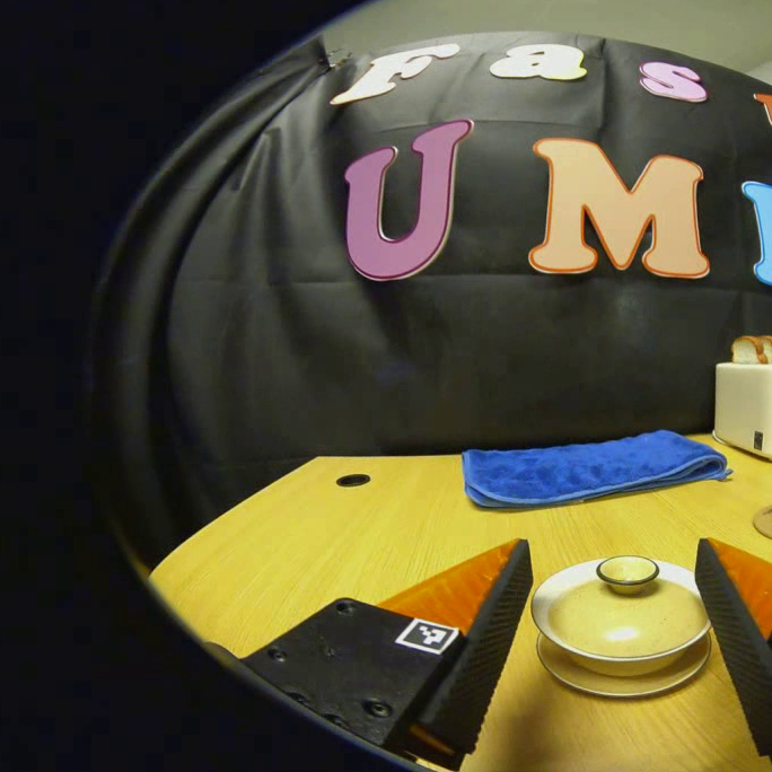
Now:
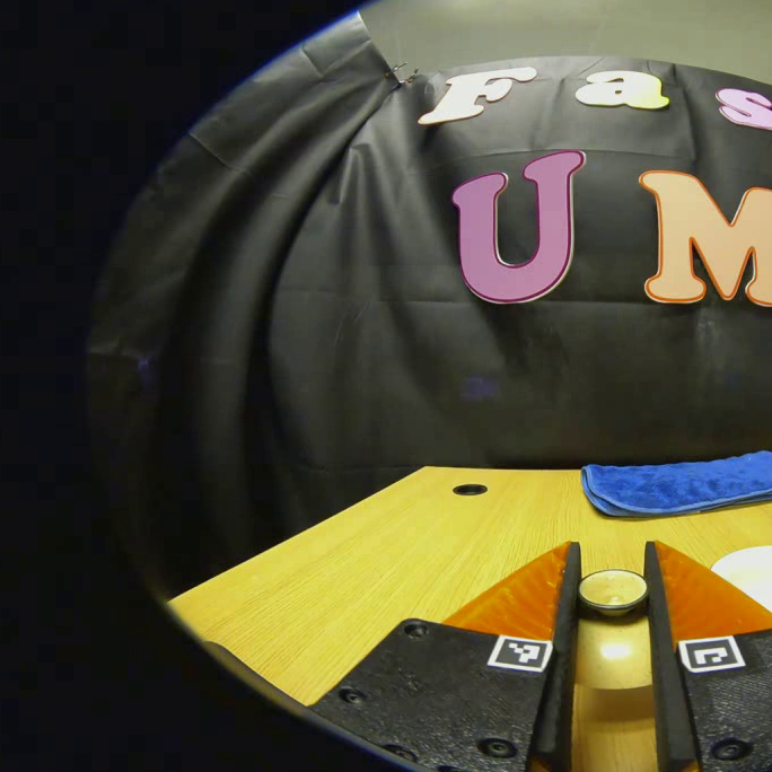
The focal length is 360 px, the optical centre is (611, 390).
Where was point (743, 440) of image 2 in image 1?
[641, 419]
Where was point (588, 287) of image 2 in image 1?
[471, 259]
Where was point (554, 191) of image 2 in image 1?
[439, 161]
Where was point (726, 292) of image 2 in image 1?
[620, 262]
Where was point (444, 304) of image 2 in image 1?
[329, 284]
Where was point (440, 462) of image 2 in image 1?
[333, 451]
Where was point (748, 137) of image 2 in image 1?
[666, 107]
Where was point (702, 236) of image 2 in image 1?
[597, 204]
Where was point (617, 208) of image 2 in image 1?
[509, 177]
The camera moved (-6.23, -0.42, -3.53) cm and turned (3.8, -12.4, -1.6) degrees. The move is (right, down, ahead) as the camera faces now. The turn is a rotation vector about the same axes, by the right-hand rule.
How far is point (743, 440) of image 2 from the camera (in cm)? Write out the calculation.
Same point in image 1: (641, 419)
Lens distortion: too large to triangulate
Depth by eye ≈ 63.7 cm
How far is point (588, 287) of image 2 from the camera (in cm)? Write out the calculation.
Same point in image 1: (471, 259)
Lens distortion: too large to triangulate
Depth by eye ≈ 60.4 cm
